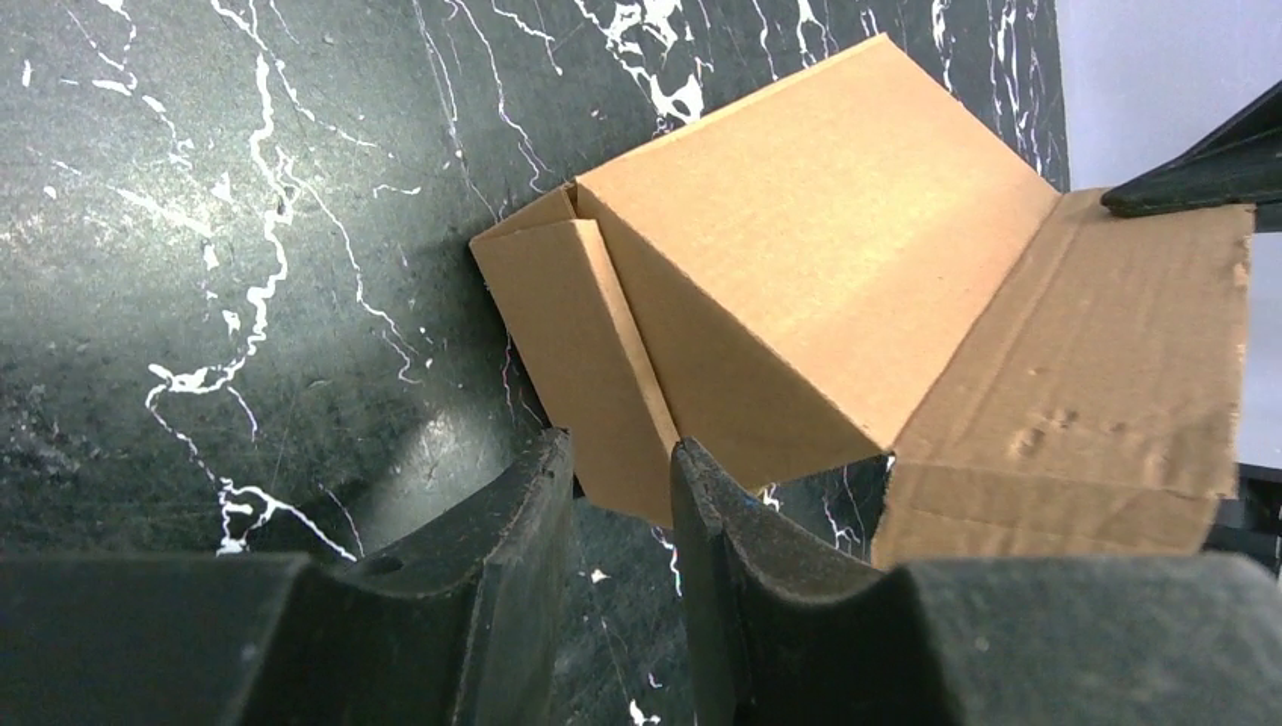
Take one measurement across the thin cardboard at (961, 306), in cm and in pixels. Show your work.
True size ≈ 17.7 cm
Endpoints: (482, 270), (1245, 328)
Size in pixels = sqrt((1245 - 482)^2 + (328 - 270)^2) = 765 px
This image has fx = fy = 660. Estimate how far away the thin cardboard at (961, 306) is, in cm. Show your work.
Depth = focal length * true size / size in pixels = 660 * 17.7 / 765 = 15.3 cm
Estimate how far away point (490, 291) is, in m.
0.186
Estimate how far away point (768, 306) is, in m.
0.143
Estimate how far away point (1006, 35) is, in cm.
46.7
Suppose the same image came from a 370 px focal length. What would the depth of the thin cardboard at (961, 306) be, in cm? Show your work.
Depth = focal length * true size / size in pixels = 370 * 17.7 / 765 = 8.6 cm
